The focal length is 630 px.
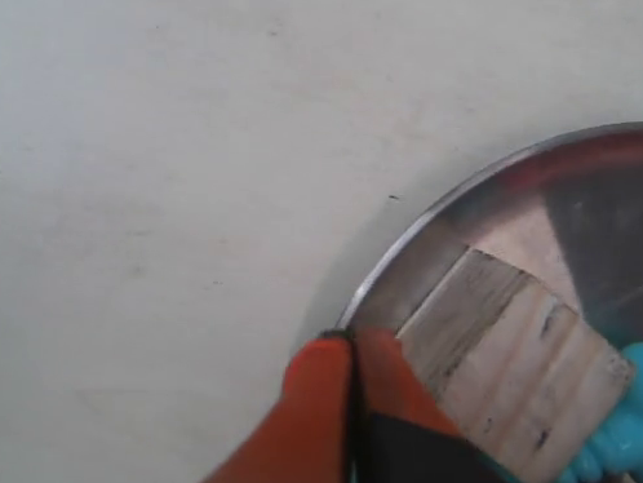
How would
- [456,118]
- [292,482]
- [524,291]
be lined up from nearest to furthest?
[292,482] < [524,291] < [456,118]

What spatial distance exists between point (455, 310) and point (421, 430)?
0.422 feet

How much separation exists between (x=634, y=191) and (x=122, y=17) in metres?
0.19

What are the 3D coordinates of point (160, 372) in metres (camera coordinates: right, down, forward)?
(-0.055, 0.045, 0.226)

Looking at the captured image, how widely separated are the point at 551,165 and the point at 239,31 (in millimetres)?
120

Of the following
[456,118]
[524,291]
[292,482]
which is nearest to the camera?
[292,482]

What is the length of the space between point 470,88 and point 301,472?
0.19 meters

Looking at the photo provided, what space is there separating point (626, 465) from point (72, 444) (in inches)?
7.13

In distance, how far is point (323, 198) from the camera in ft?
0.75

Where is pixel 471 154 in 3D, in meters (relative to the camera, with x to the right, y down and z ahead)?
(0.058, -0.034, 0.241)

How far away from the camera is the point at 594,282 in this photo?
22.9 cm

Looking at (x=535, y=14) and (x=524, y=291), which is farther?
(x=535, y=14)

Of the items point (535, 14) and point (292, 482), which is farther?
point (535, 14)

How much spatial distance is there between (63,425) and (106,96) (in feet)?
0.36

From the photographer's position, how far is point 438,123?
0.24 meters

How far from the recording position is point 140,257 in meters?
0.22

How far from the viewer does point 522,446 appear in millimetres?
191

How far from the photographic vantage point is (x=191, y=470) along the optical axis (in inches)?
9.18

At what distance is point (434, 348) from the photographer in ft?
0.67

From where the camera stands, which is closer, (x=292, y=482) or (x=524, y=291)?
(x=292, y=482)

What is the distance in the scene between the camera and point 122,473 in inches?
9.00

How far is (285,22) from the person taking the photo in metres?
0.22

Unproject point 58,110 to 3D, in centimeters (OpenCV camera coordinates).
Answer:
(-8.6, -4.3, 21.1)
